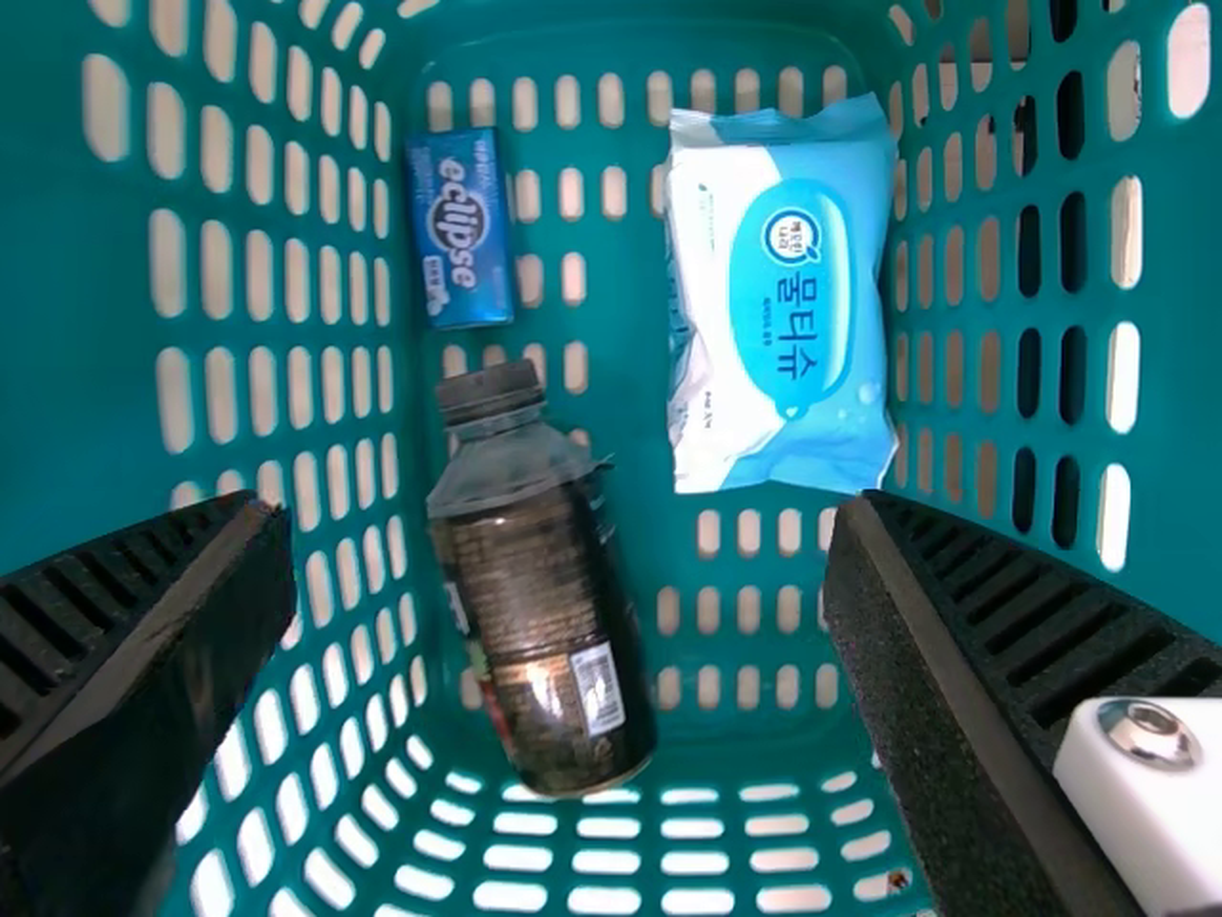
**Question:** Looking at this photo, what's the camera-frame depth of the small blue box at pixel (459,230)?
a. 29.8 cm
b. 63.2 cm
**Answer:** a. 29.8 cm

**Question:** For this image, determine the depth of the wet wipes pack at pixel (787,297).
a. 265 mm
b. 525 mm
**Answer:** a. 265 mm

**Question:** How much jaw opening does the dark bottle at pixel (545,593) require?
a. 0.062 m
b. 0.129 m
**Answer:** a. 0.062 m

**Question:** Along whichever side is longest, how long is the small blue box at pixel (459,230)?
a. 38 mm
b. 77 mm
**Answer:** b. 77 mm

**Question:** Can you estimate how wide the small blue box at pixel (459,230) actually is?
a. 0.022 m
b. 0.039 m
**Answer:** b. 0.039 m

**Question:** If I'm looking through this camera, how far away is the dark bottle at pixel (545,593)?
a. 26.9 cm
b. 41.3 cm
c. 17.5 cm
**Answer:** a. 26.9 cm

